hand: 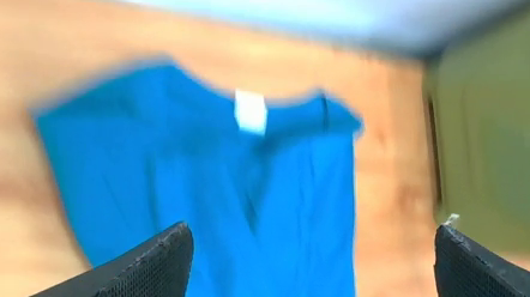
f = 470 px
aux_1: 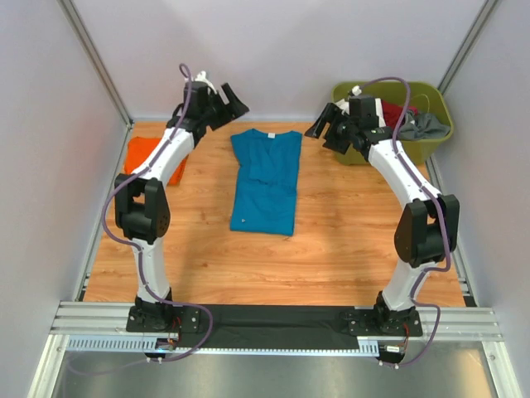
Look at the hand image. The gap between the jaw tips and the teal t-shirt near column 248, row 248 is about 20.5 cm.
